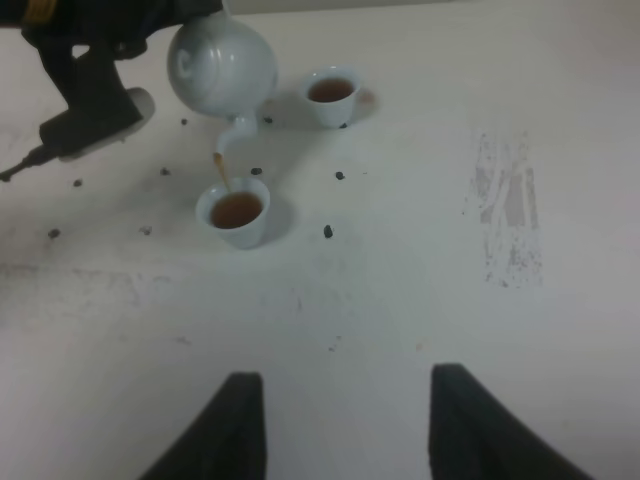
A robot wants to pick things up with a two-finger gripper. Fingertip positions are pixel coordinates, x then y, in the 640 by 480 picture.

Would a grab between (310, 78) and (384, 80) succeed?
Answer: No

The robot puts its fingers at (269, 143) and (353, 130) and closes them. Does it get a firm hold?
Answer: No

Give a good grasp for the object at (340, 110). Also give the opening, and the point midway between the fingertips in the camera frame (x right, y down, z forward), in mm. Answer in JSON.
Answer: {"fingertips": [[292, 115], [374, 101]], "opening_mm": 79, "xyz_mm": [14, -128, 569]}

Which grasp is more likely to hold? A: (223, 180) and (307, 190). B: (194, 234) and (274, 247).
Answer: B

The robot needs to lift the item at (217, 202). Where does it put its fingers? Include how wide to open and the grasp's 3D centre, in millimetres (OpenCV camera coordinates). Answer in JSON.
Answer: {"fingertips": [[193, 242], [287, 209]], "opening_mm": 80, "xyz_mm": [-62, -14, 486]}

